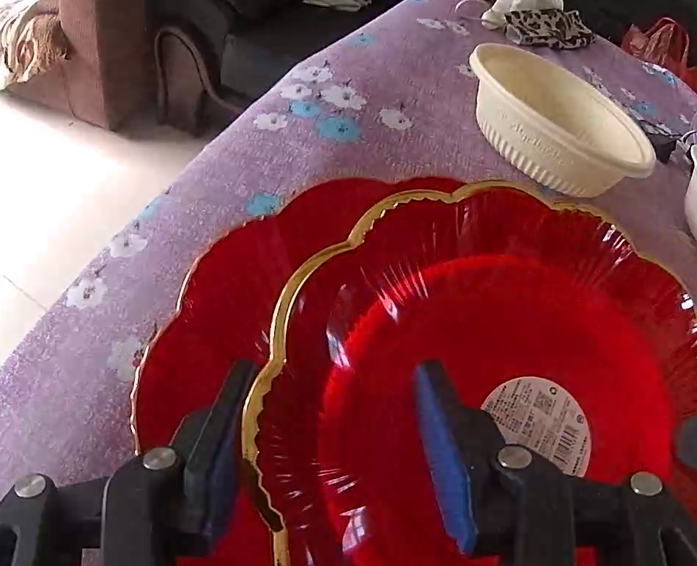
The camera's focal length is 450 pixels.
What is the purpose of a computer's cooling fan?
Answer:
A cooling fan moves air through the computer to carry heat away from its components.
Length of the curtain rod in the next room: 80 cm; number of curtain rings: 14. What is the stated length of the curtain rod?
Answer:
The stated length of the curtain rod is 80 cm.
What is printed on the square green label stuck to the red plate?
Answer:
The label on the red plate is round and whitish rather than square and green, and it bears small text and a barcode.
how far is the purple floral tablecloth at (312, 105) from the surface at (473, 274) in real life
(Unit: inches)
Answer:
approx. 6.4 inches
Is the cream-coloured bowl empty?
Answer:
Yes, it appears empty.
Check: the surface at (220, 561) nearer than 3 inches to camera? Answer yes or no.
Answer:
no
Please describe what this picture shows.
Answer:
Two overlapping red plates with scalloped golden rims lie on a purple floral cloth near a cream-coloured bowl, with the dark jaws of a gripper in the foreground.
